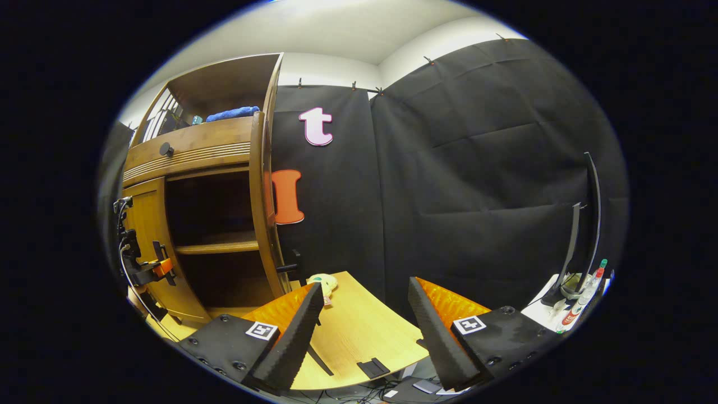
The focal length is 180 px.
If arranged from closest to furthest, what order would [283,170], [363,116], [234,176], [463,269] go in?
1. [234,176]
2. [463,269]
3. [283,170]
4. [363,116]

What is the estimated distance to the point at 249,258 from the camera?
2.411 ft

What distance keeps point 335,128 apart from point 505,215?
43.85 inches

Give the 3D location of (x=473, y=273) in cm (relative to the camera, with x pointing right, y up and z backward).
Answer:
(51.3, -34.4, -64.1)

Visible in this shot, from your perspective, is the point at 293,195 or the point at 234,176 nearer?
the point at 234,176

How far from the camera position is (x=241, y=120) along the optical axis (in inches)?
14.27

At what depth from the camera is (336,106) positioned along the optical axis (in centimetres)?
108.8

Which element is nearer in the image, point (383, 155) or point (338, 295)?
point (338, 295)

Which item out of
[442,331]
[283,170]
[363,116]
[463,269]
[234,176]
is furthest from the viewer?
[363,116]

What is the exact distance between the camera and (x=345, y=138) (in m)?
1.118

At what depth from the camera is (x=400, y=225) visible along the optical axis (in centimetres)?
108.3

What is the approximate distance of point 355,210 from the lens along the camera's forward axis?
115.2cm

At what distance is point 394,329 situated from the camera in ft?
1.546

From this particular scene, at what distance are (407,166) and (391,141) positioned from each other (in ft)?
0.882

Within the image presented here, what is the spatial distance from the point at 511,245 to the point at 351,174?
0.997m

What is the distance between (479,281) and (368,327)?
20.82 inches

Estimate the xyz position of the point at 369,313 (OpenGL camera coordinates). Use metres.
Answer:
(0.036, -0.480, -0.589)

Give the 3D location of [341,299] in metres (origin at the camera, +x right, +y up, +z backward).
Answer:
(-0.085, -0.491, -0.727)

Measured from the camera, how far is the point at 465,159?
2.241ft

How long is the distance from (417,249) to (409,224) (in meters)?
0.175

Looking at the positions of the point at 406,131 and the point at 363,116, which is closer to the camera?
the point at 406,131

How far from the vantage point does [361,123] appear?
1.161 meters

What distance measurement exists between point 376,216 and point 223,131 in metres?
1.031
